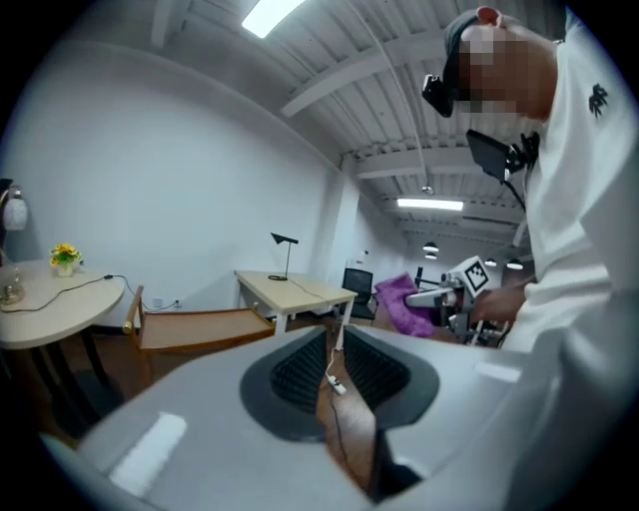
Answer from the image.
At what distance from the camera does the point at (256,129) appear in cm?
125 centimeters

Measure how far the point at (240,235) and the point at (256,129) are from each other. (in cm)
115 centimeters

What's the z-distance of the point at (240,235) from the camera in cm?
140 centimeters

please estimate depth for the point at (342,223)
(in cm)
221 centimeters

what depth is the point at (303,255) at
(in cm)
202 centimeters

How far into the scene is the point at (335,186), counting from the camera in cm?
221 centimeters

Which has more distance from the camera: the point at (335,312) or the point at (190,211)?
the point at (335,312)

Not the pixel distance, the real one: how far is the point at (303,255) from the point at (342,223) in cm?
77 centimeters

